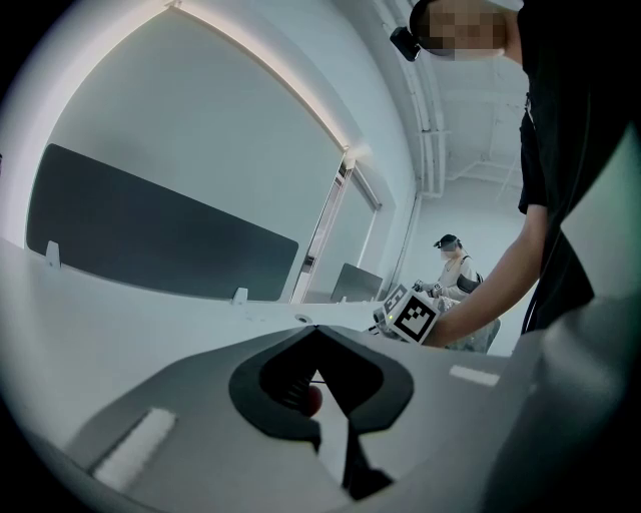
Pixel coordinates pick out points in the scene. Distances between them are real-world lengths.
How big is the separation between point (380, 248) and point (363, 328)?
111.7 cm

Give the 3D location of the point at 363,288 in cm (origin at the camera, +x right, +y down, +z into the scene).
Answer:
(34.7, 26.4, 112.4)

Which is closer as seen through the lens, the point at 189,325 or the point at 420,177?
the point at 189,325

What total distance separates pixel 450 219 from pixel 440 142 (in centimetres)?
121.5

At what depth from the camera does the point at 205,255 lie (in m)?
0.346

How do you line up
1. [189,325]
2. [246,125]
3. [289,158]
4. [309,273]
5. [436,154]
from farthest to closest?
[436,154] > [309,273] > [289,158] > [246,125] > [189,325]

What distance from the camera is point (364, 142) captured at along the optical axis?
881mm

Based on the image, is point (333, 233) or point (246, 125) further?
point (333, 233)

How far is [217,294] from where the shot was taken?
0.392 m

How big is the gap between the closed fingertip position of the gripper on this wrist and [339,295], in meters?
0.818

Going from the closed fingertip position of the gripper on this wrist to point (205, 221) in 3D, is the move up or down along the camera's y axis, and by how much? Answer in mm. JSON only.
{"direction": "up", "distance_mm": 134}

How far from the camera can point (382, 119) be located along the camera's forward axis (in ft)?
3.292

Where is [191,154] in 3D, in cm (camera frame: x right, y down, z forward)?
(-44.3, -34.9, 38.0)

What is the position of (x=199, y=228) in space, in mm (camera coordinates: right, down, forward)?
(-296, -63, 320)

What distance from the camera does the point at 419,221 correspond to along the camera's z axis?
7.487 feet

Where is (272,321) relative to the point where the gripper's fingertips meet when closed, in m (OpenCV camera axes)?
(-0.146, 0.152, 0.319)

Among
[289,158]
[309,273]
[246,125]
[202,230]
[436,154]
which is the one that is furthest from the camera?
[436,154]

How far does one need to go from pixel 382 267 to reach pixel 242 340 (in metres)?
1.587

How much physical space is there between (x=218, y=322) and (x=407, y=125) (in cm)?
261.3

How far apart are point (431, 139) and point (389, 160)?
117.1 cm

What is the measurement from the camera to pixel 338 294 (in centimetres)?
88.3

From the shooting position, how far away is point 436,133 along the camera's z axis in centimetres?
132.3

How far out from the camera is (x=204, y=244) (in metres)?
0.338

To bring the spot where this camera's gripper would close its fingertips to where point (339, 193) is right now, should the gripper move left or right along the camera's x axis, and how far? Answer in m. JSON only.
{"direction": "right", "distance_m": 0.158}

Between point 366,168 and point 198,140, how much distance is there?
116.2 cm

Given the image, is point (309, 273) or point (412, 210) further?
point (412, 210)

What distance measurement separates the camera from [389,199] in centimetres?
147.7
